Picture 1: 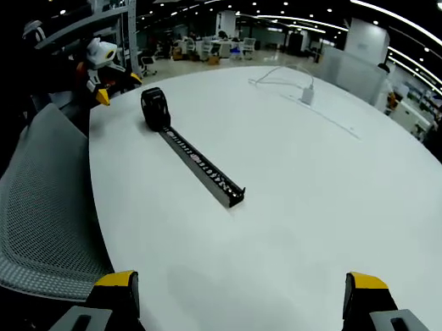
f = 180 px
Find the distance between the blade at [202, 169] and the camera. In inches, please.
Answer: It's about 10.2 inches away.
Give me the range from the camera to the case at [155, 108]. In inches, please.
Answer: Estimated at 13.6 inches.
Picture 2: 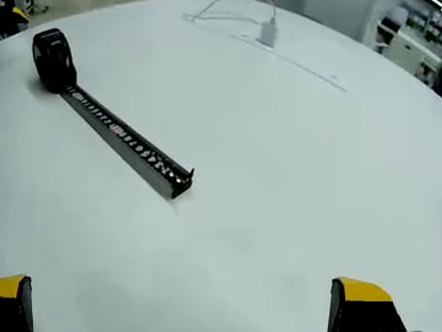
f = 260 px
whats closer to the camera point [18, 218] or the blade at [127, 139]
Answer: Point [18, 218] sits closer.
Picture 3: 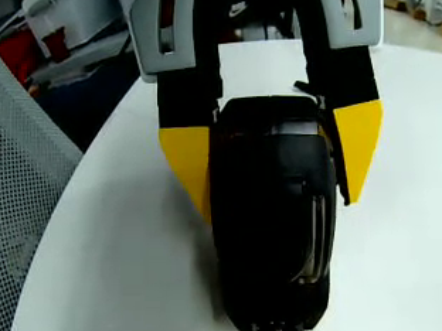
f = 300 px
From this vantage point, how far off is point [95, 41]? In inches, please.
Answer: I'd estimate 40.6 inches.
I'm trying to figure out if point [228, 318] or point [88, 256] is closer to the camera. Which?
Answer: It's point [228, 318].
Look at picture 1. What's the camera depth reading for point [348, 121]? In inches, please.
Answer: Approximately 15.8 inches.
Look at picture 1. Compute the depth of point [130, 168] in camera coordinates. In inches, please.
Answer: Estimated at 10.9 inches.
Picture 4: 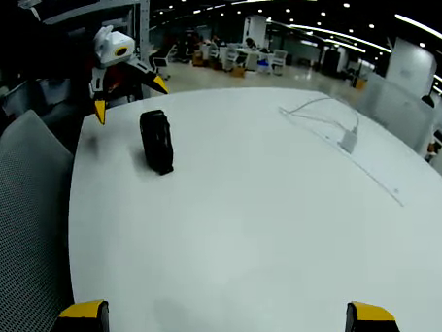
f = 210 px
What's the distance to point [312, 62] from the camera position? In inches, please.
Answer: Estimated at 186.8 inches.
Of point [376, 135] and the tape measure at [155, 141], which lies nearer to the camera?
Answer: The tape measure at [155, 141] is closest.
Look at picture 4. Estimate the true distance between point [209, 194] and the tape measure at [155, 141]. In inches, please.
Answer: Roughly 5.0 inches.
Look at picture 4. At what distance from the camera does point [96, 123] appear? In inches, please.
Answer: About 19.9 inches from the camera.
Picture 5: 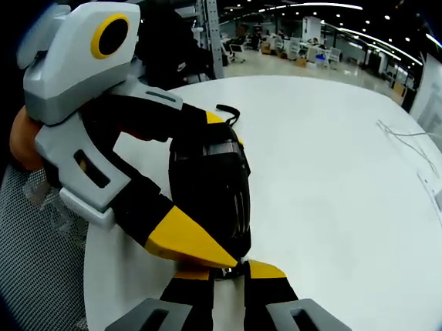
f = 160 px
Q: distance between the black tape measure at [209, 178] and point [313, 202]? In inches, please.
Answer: 4.7 inches or so.
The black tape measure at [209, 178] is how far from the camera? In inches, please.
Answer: I'd estimate 3.2 inches.
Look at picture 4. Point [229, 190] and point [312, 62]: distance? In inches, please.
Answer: I'd say 231.2 inches.
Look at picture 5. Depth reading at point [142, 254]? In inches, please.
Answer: 5.1 inches, roughly.
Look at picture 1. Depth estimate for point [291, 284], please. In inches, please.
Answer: It's 5.6 inches away.
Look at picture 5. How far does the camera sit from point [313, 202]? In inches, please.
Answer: Estimated at 5.6 inches.
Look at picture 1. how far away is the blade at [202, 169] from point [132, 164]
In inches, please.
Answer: I'd say 5.1 inches.
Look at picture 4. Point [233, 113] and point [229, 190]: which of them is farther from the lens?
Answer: The farther one is point [233, 113].
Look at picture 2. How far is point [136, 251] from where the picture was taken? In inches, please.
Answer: Around 7.0 inches.
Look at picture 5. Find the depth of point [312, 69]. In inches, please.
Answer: About 105.9 inches from the camera.
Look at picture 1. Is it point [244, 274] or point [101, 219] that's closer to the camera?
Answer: It's point [244, 274].
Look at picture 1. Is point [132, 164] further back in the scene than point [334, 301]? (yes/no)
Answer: Yes
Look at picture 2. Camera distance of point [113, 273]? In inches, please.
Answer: 6.3 inches from the camera.
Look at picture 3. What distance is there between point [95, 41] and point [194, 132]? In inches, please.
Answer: Around 44.8 inches, point to point.
